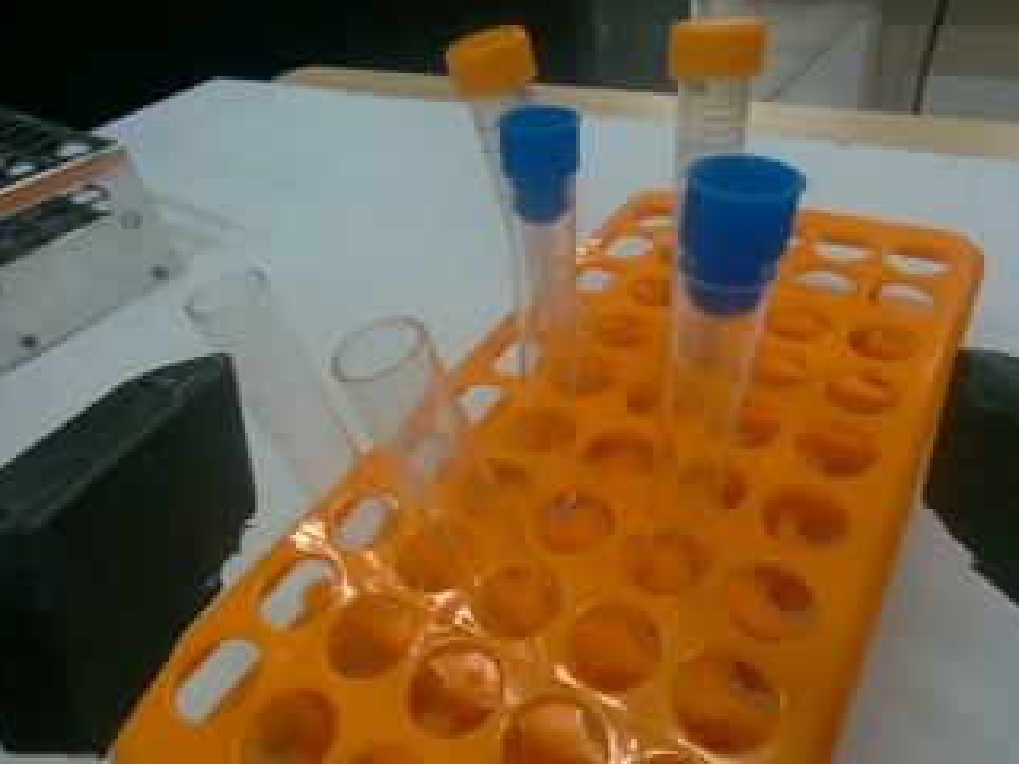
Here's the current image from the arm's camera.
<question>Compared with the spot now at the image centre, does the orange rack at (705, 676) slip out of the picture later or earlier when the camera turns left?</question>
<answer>earlier</answer>
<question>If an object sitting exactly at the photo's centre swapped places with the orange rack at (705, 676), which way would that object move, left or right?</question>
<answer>right</answer>
